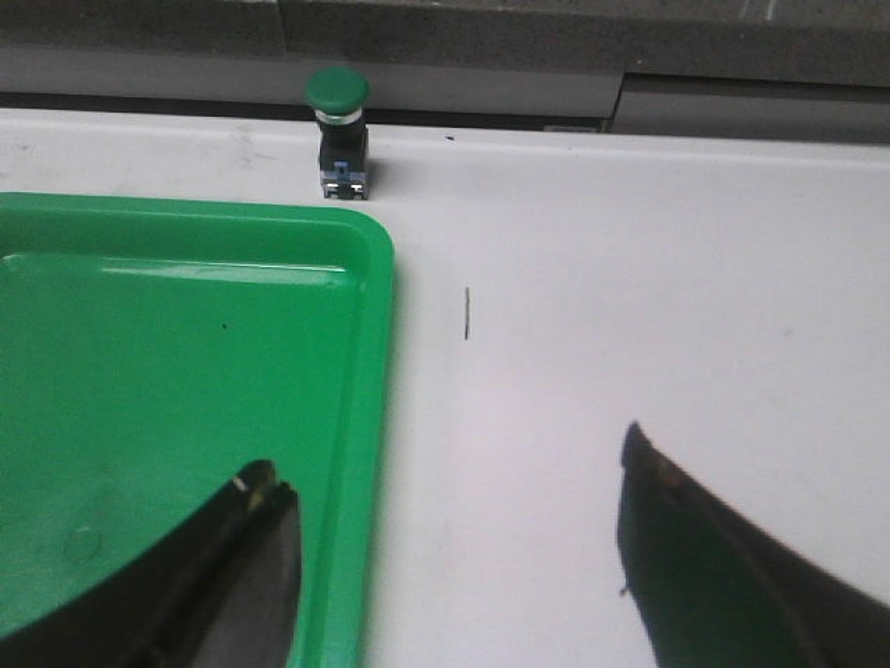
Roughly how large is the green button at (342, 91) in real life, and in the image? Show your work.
Real size ≈ 3.5 cm
Endpoints: (306, 91), (367, 91)
Size in the image = 367 - 306 = 61 px
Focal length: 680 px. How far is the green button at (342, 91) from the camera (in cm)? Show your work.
Distance from the camera = focal length · real size / size in the image = 680 · 3.5 / 61 = 39.0 cm
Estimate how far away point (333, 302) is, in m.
0.40
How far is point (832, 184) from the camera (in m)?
0.47
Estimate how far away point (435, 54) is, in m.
0.44
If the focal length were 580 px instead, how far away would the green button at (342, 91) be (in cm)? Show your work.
Distance from the camera = focal length · real size / size in the image = 580 · 3.5 / 61 = 33.3 cm
